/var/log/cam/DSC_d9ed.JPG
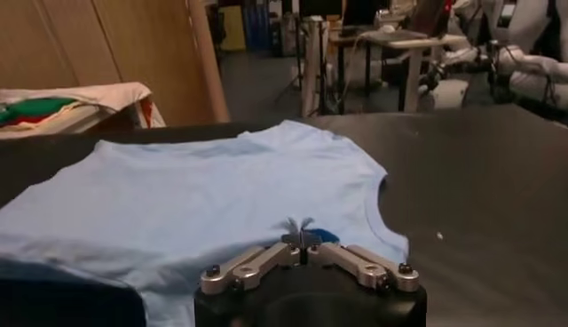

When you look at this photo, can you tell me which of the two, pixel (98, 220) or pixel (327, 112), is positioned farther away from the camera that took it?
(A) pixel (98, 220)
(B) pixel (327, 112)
(B)
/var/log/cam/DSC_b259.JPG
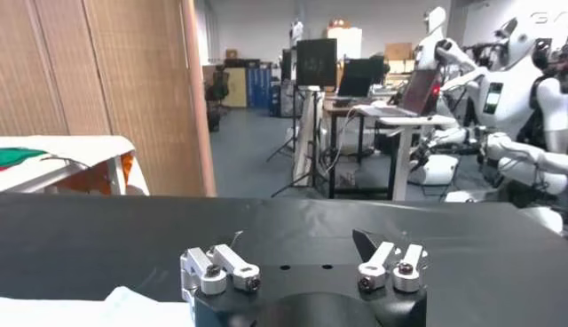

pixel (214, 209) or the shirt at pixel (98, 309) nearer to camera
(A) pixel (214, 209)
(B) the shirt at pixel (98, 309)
(B)
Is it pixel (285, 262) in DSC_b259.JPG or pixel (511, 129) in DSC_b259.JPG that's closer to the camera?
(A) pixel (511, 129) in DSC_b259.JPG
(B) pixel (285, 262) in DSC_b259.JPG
(B)
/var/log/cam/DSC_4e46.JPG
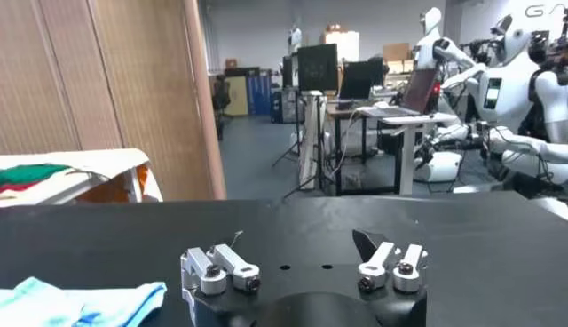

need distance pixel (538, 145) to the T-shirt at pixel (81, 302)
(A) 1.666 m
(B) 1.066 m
(A)
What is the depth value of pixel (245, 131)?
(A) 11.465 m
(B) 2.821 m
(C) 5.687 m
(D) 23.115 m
(C)
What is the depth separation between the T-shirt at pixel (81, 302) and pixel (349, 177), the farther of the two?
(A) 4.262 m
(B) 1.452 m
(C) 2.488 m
(C)
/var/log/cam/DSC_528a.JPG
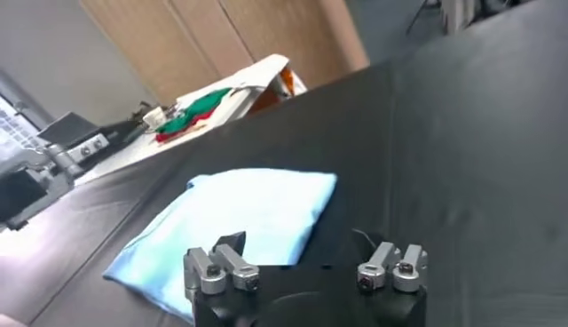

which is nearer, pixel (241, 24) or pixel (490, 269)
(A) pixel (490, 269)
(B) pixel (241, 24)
(A)
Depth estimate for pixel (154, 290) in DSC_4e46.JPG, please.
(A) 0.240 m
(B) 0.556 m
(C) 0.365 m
(C)
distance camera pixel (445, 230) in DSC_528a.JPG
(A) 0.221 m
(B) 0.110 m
(A)
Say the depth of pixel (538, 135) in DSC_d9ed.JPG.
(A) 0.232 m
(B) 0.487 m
(B)
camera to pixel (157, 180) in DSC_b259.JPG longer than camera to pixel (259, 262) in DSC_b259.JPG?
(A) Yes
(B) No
(A)
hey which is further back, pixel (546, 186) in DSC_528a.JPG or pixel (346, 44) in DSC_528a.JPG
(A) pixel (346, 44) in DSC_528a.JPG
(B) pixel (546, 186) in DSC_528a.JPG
(A)
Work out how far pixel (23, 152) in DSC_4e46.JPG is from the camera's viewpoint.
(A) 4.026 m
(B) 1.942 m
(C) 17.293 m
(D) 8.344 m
(B)
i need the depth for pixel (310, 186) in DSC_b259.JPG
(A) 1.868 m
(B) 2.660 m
(B)
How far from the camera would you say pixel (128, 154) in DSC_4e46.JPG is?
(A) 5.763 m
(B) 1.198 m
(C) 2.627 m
(B)
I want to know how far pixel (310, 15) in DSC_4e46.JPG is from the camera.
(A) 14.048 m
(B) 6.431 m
(B)
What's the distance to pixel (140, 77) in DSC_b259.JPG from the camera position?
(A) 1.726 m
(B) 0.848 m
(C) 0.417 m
(A)
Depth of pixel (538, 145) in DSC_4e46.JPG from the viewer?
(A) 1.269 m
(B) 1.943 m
(A)
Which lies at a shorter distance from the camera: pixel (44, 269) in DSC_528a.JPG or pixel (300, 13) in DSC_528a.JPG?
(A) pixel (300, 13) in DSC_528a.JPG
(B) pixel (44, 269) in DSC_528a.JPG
(B)
